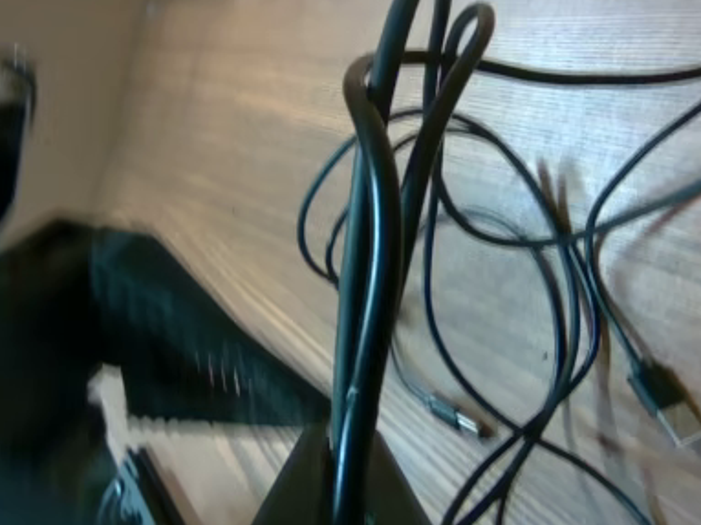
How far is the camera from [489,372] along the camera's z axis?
0.951 feet

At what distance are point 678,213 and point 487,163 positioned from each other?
3.99 inches

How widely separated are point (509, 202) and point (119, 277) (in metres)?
0.196

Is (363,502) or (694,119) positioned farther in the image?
(694,119)

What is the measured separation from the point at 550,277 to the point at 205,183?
393 mm

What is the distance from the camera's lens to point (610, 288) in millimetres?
248

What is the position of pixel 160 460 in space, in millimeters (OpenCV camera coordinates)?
(-179, 185, 563)

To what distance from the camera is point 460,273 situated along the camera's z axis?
31.3cm

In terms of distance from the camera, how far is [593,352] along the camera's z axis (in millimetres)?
249

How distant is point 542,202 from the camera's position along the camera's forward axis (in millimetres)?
279

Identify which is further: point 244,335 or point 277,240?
point 277,240

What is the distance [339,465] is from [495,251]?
23.5cm

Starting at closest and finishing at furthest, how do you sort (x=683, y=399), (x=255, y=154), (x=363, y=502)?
1. (x=363, y=502)
2. (x=683, y=399)
3. (x=255, y=154)

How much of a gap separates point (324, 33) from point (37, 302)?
1.166ft

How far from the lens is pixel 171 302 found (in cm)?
15.9

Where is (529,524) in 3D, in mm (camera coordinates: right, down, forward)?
(78, 113, 262)

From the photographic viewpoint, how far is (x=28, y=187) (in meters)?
0.809

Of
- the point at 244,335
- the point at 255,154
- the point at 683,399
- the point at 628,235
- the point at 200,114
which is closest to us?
the point at 244,335

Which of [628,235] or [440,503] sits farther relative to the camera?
[440,503]

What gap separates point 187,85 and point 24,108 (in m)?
0.561

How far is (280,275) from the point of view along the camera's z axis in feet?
1.468

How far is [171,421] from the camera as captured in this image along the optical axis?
0.604 ft

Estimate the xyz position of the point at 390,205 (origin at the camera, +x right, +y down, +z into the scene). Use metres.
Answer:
(0.005, -0.007, 0.076)
